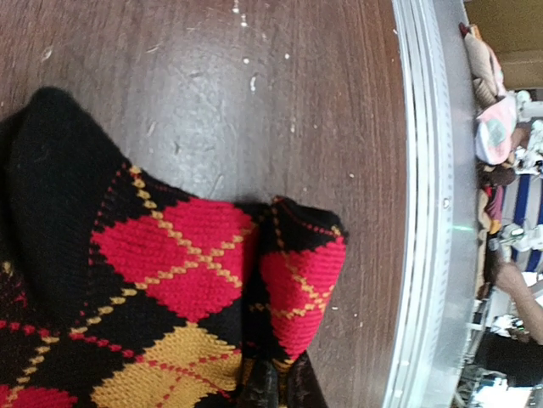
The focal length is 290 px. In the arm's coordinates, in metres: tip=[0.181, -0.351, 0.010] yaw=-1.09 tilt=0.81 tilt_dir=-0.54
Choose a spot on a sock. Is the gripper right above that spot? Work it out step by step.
Sock: at (153, 285)
Where the gripper would land: (262, 349)
Error right in the picture ≈ -0.042 m
Error up in the picture ≈ 0.036 m
Picture right, in the arm's axes = (cos(yaw), sin(yaw)) = (cos(-1.09), sin(-1.09)) = (0.462, -0.887)
Picture up, in the arm's axes = (-sin(yaw), cos(yaw)) = (0.887, 0.462)
Move = error right × picture right + error up × picture up = -0.042 × (0.462, -0.887) + 0.036 × (0.887, 0.462) = (0.013, 0.054) m
New position = tip + move = (0.181, -0.351) + (0.013, 0.054) = (0.194, -0.297) m
Length of the move = √(0.013² + 0.054²) = 0.056 m
Lined up (within 0.02 m)? 0.056 ≥ 0.02, so no
